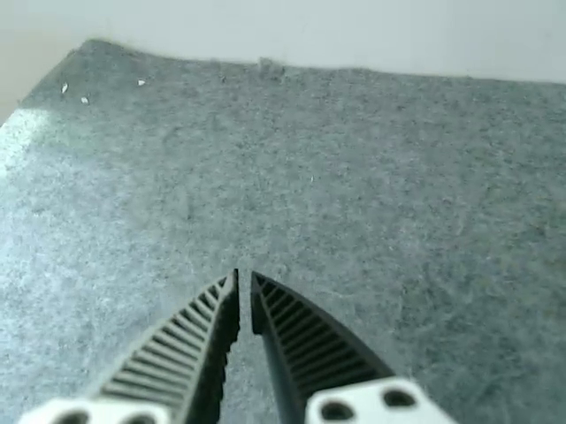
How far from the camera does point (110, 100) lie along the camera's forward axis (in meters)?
0.402

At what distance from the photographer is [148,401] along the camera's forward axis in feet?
0.246

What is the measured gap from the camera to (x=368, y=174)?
1.041 ft

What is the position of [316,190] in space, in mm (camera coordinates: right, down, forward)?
(27, -20, 316)

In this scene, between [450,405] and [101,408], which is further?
[450,405]

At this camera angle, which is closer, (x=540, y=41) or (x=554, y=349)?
(x=554, y=349)

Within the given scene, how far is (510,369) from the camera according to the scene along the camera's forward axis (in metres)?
0.241

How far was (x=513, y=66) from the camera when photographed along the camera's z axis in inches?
13.92

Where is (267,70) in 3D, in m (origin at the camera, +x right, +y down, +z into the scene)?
(-0.014, -0.140, 0.386)

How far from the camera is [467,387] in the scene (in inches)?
9.45

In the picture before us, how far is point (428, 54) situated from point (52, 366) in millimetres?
398

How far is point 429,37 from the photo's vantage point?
1.163 feet

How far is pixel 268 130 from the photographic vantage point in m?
0.353

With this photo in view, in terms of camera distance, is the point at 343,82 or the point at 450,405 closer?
the point at 450,405

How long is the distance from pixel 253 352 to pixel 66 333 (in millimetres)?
143

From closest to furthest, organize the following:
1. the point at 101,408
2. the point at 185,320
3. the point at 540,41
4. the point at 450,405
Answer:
the point at 101,408
the point at 185,320
the point at 450,405
the point at 540,41

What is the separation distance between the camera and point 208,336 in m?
0.094

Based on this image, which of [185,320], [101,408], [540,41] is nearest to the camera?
[101,408]

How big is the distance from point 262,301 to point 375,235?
0.192 meters

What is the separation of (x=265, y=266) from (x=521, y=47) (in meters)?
0.287

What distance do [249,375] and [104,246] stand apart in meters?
0.164

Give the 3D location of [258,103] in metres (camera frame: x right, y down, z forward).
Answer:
(-0.021, -0.103, 0.369)

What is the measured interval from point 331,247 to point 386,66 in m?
0.196
